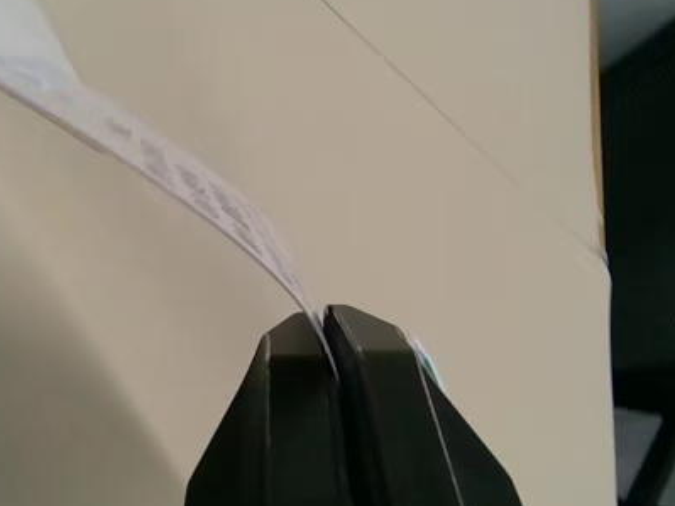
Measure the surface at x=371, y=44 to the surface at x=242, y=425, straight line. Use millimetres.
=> 268 millimetres
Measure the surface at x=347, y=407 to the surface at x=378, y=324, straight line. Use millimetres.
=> 17 millimetres
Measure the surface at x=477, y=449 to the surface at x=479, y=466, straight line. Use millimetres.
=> 2 millimetres
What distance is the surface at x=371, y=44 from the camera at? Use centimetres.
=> 31.0 centimetres
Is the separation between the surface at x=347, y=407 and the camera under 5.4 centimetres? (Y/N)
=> N
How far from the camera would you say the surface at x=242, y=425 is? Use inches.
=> 2.7 inches
